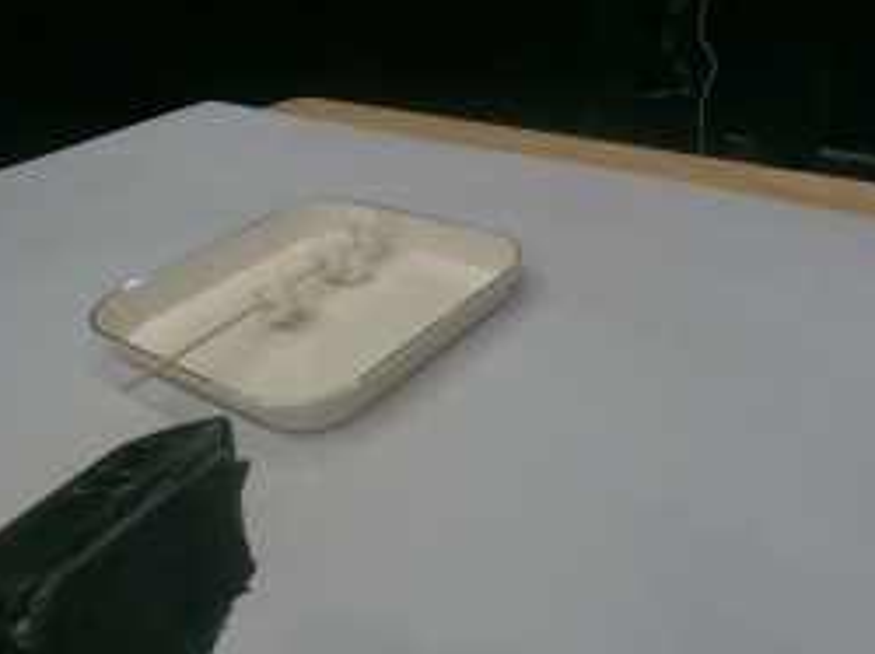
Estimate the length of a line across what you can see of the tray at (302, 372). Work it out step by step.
True span ≈ 15.6 cm
Edge pixels: (175, 380), (492, 232)
Apparent span = √((492 - 175)² + (380 - 232)²) = 350 px
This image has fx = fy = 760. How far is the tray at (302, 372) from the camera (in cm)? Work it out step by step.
Distance from the camera = focal length × true span / apparent span = 760 × 15.6 / 350 = 33.9 cm
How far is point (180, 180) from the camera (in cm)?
50.2
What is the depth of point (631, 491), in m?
0.246
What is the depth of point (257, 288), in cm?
35.8
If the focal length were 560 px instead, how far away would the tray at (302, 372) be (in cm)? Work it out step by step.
Distance from the camera = focal length × true span / apparent span = 560 × 15.6 / 350 = 25.0 cm
